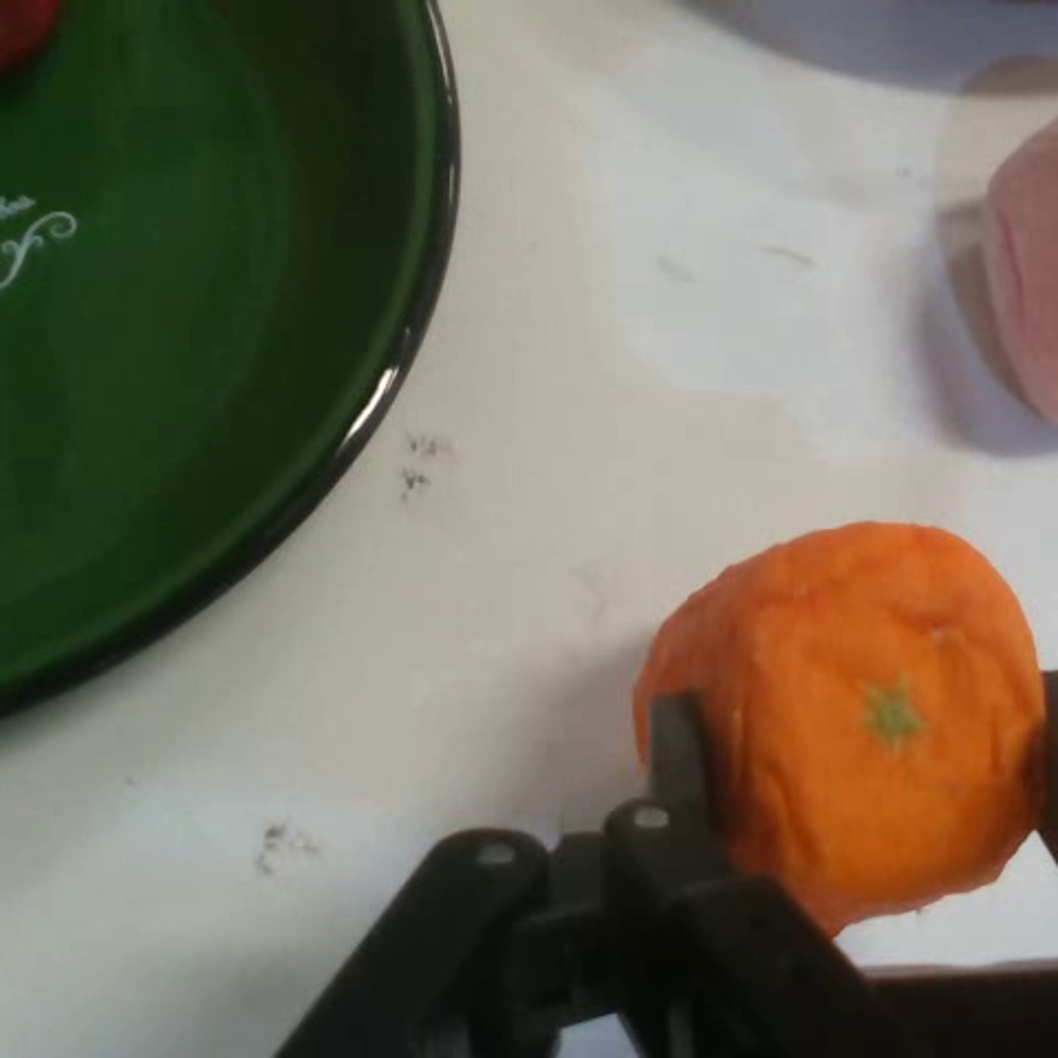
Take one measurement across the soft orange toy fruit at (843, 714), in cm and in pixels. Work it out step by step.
Actual span: about 5.0 cm
Edge pixels: (787, 545), (908, 908)
Span in the image = sqrt((908 - 787)^2 + (908 - 545)^2) = 383 px
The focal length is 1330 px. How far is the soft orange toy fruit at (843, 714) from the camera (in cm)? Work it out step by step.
Depth = focal length * actual span / span in the image = 1330 * 5.0 / 383 = 17.4 cm
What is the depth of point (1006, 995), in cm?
11.0
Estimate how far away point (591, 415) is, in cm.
26.9
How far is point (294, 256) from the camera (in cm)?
26.4
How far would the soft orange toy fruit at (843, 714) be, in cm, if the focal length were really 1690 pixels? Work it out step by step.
Depth = focal length * actual span / span in the image = 1690 * 5.0 / 383 = 22.1 cm
